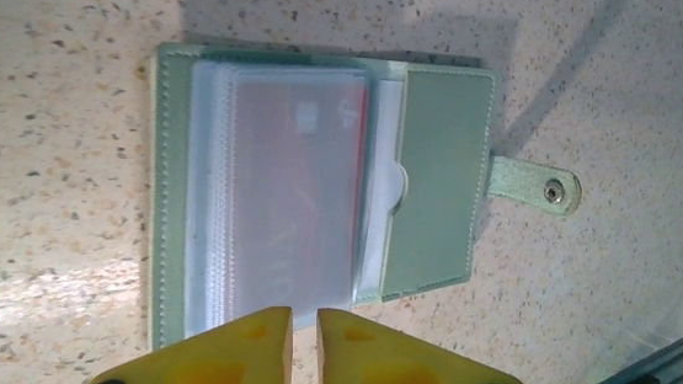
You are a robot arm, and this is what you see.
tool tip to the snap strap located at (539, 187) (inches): 6.6
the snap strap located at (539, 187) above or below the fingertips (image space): above
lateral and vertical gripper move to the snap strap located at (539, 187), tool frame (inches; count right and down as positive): 4.2, 1.5
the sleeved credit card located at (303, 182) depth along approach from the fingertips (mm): 78
